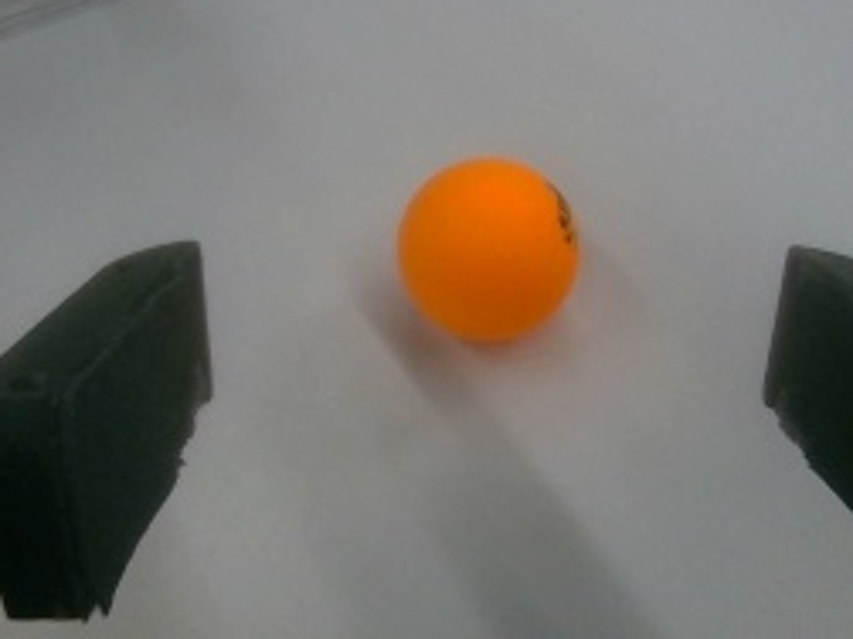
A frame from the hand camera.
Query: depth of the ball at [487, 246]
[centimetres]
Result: 15.2 cm.
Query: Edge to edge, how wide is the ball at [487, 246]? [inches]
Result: 1.5 in.
